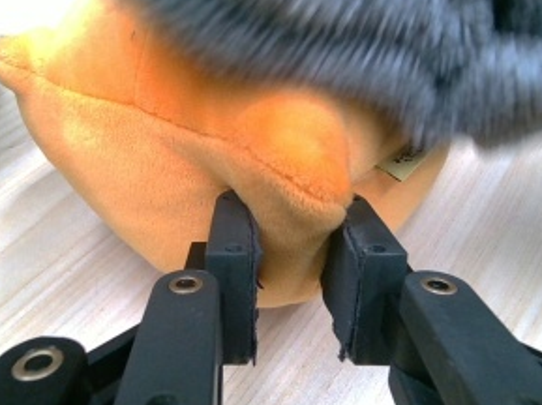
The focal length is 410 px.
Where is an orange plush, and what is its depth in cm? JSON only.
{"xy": [160, 134], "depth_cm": 9.8}
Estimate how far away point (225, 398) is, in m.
0.13
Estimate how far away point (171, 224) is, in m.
0.11
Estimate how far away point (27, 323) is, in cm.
14.4
